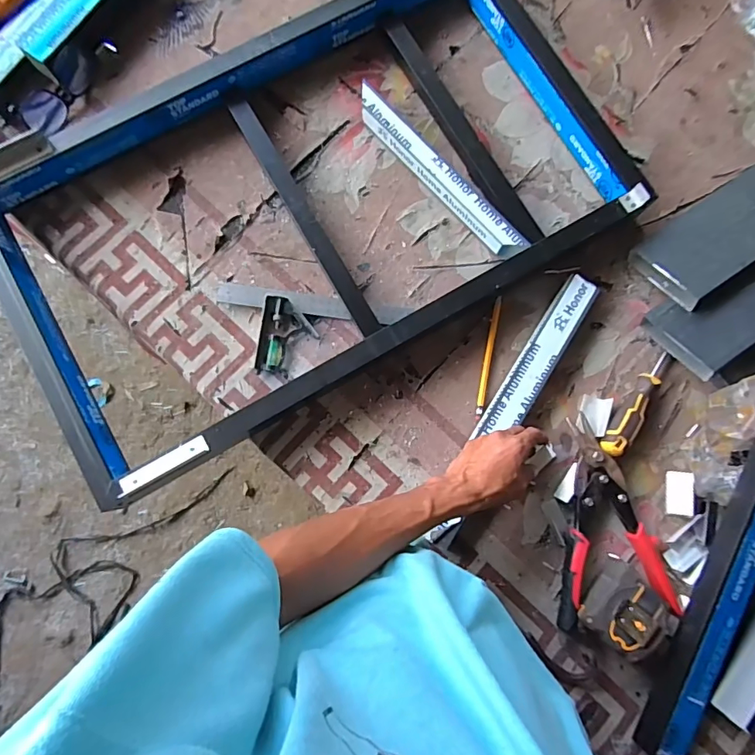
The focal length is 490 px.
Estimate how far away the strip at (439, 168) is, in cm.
62.0
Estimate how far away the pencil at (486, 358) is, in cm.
59.8
